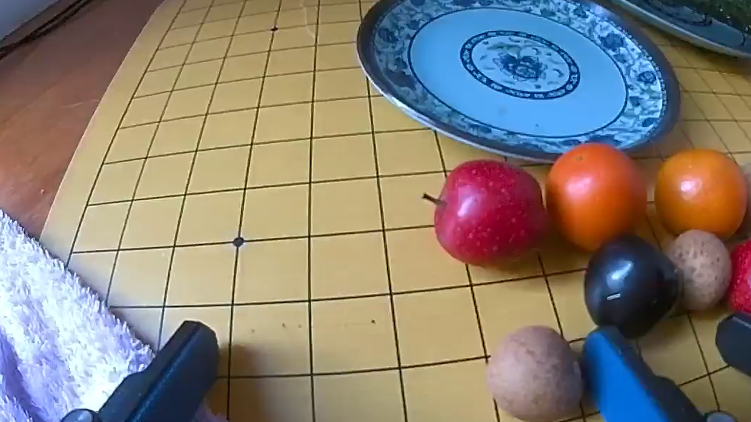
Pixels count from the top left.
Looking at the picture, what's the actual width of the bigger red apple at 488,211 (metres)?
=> roughly 0.030 metres
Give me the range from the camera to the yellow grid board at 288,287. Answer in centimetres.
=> roughly 12.6 centimetres
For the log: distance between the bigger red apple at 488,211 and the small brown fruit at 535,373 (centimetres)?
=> roughly 4.2 centimetres
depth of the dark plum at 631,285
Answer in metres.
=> roughly 0.099 metres
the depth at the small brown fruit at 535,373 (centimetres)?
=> roughly 8.9 centimetres
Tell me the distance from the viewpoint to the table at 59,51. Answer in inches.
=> roughly 9.4 inches
